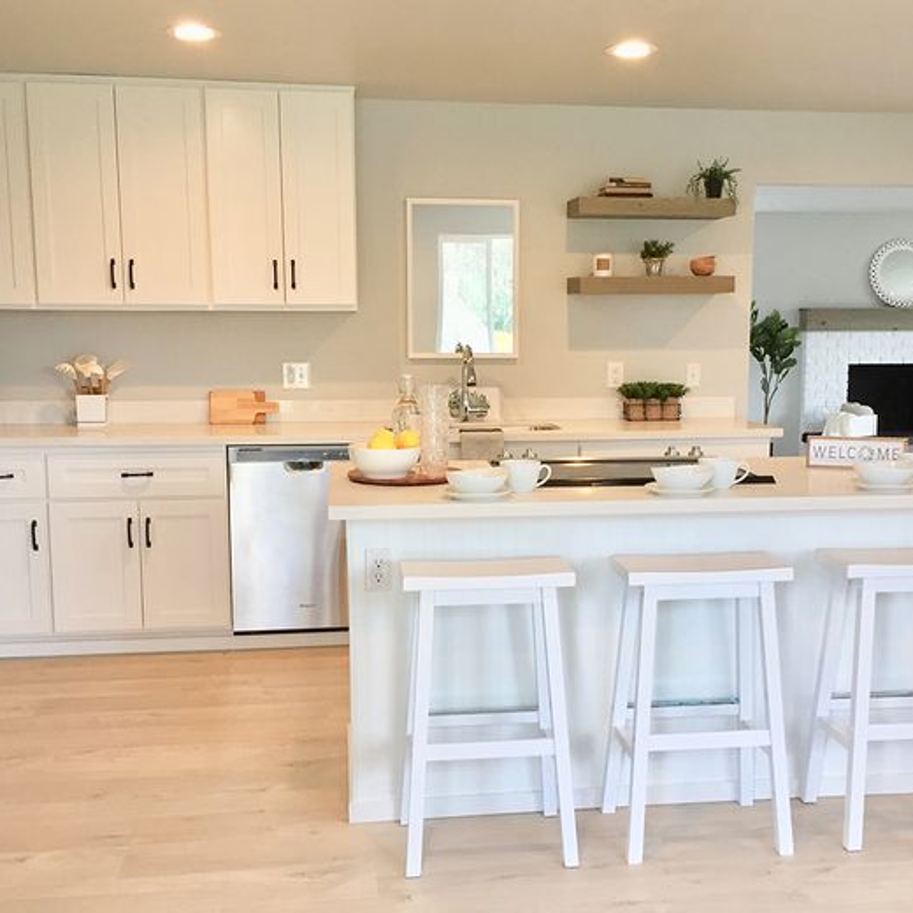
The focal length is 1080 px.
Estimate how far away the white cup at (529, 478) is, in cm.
281.8
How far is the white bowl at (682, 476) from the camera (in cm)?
282.2
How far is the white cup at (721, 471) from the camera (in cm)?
291.8
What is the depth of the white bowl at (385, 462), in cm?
298.4
